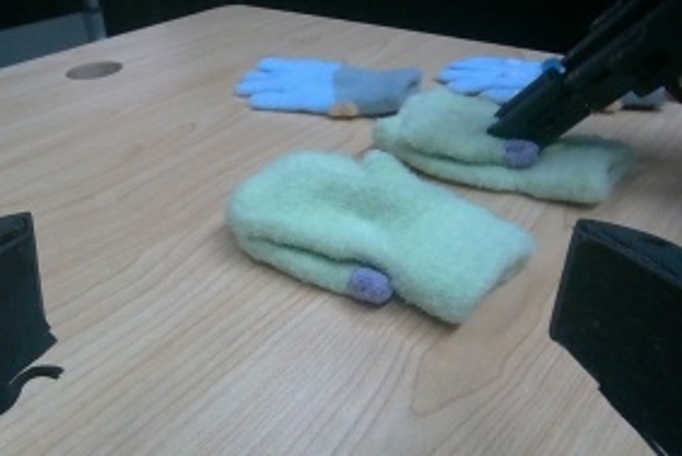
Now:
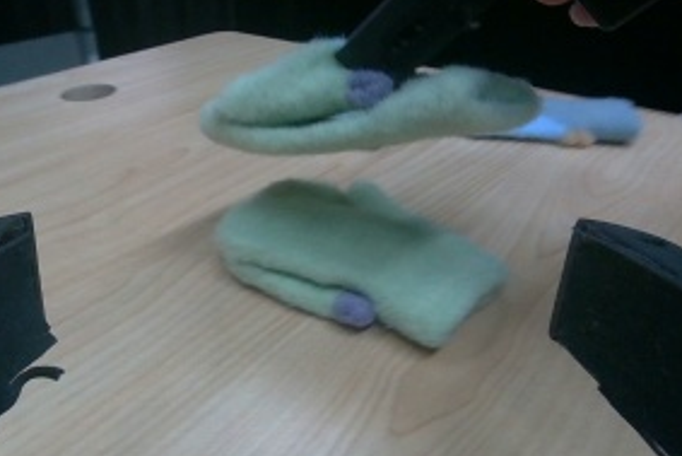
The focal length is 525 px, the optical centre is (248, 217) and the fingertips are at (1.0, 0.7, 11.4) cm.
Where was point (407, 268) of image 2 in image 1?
[426, 241]
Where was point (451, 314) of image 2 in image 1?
[474, 288]
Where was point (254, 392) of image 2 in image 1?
[267, 371]
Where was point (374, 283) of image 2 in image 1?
[392, 257]
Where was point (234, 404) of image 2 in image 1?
[247, 383]
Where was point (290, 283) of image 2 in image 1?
[304, 259]
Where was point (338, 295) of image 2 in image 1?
[354, 270]
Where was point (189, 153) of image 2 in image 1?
[197, 128]
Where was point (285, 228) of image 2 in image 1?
[298, 201]
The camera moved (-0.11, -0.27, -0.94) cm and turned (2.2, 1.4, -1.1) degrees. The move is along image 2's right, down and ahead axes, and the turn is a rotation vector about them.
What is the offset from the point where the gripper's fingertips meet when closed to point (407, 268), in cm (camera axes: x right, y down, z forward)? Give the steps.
Same point in image 1: (426, 241)
Lens distortion: small
With the camera's turn undone = (426, 241) rotated by (-2.2, -1.4, 1.1) degrees = (412, 264)
Disparity in x = 412 - 407 = 5 px, too small to triangulate
Estimated depth ≈ 20.6 cm
Right of the camera = (x - centre x) · depth / focal length = (407 - 248) · 20.6 / 525 = 6.2 cm
Down from the camera = (y - centre y) · depth / focal length = (268 - 217) · 20.6 / 525 = 2.0 cm
Offset = (right, down, depth) - fingertips = (6.2, 2.0, 20.6) - (1.0, 0.7, 11.4) = (5.2, 1.3, 9.2) cm
If I closed now, would that point be between the fingertips? no
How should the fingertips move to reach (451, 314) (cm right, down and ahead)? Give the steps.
Same point in image 1: (474, 288)
Lens distortion: small
With the camera's turn undone = (474, 288) rotated by (-2.2, -1.4, 1.1) degrees = (459, 312)
Disparity in x = 459 - 451 = 8 px, too small to triangulate
Estimated depth ≈ 18.8 cm
Right of the camera = (x - centre x) · depth / focal length = (451 - 248) · 18.8 / 525 = 7.3 cm
Down from the camera = (y - centre y) · depth / focal length = (314 - 217) · 18.8 / 525 = 3.5 cm
Offset = (right, down, depth) - fingertips = (7.3, 3.5, 18.8) - (1.0, 0.7, 11.4) = (6.3, 2.8, 7.4) cm
If I closed now, would that point be between the fingertips? no
